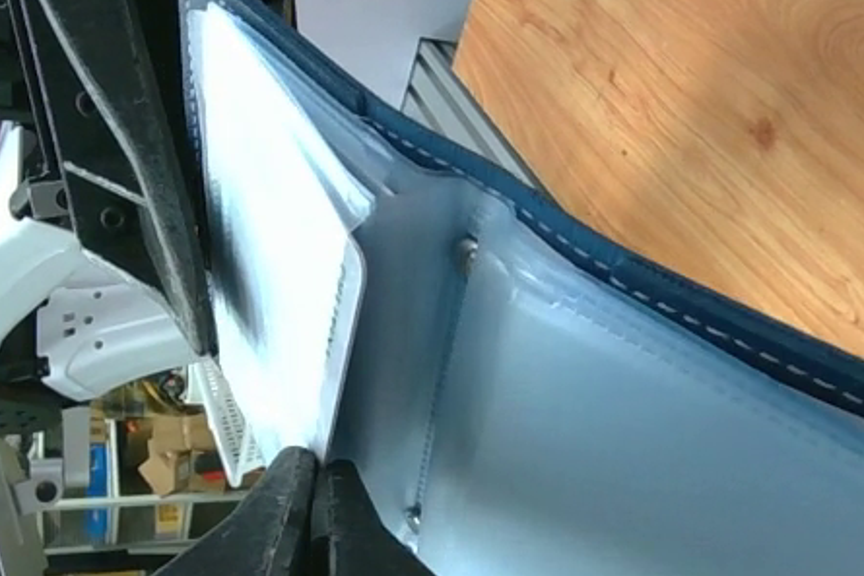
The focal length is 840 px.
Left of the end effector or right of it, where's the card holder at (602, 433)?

Right.

